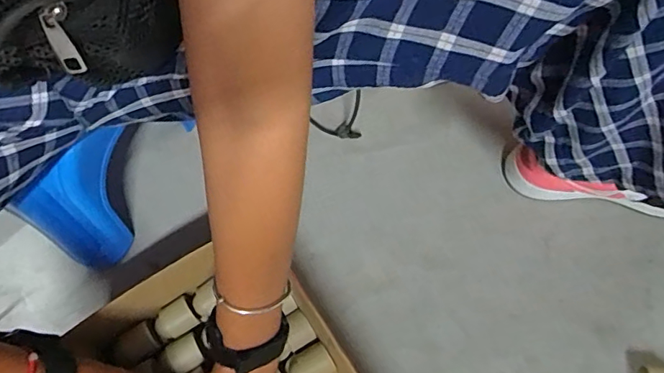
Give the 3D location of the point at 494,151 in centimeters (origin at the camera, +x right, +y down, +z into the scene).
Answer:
(20.8, -4.4, 66.4)

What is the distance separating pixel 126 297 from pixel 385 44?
32.9 centimetres

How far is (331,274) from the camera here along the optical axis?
1.941 ft

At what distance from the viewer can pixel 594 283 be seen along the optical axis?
1.936 ft

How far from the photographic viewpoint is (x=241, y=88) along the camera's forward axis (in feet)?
0.81

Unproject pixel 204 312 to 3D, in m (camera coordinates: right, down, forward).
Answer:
(-0.135, 0.134, 0.512)

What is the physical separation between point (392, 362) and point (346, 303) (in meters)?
0.08

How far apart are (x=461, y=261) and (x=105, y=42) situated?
0.46m

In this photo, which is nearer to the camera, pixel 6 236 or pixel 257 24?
pixel 257 24

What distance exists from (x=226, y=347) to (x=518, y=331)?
0.35 metres

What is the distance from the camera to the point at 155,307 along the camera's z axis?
0.50 meters

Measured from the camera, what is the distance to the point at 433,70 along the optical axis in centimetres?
32.0

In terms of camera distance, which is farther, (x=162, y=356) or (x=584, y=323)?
(x=584, y=323)

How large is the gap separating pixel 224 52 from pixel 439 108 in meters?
0.49

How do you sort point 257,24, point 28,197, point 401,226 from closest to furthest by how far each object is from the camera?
point 257,24 → point 28,197 → point 401,226

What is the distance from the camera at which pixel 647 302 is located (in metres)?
0.59

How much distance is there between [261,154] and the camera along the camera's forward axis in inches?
10.57

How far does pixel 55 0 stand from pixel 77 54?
1.17 inches

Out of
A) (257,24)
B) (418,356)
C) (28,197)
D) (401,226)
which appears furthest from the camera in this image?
(401,226)

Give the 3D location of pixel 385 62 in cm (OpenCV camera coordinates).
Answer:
(3.3, -7.8, 32.2)

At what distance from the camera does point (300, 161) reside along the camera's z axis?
28.5 cm

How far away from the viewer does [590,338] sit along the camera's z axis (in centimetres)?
56.9

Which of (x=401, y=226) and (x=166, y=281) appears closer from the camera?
(x=166, y=281)
